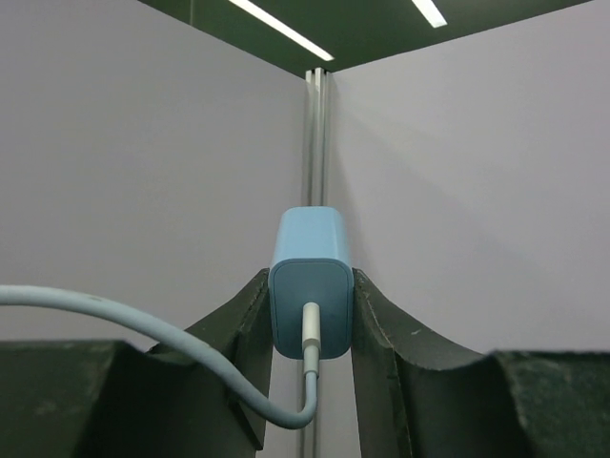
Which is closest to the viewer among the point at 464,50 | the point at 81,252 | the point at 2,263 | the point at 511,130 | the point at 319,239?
the point at 319,239

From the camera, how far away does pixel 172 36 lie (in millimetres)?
444

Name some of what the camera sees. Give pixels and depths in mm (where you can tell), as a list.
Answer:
- pale cable (114, 320)
- plug (310, 277): 121 mm

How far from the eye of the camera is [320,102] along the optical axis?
22.93 inches

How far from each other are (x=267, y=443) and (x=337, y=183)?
43.3cm

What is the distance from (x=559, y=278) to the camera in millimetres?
396

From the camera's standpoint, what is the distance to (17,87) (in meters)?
0.345

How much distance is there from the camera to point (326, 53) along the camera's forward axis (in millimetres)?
2164

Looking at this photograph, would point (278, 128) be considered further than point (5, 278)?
Yes

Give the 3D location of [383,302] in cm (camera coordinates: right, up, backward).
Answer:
(2.1, -2.1, -10.6)

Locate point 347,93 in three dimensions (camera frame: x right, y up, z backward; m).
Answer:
(0.057, 0.207, -0.568)

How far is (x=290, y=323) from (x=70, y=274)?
1.137 ft

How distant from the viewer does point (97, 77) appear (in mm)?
391

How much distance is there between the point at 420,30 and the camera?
6.231ft

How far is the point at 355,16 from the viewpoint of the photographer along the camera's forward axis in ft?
6.186

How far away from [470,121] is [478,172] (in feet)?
0.207

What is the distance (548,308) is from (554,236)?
79 millimetres

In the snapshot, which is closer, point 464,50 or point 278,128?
point 464,50
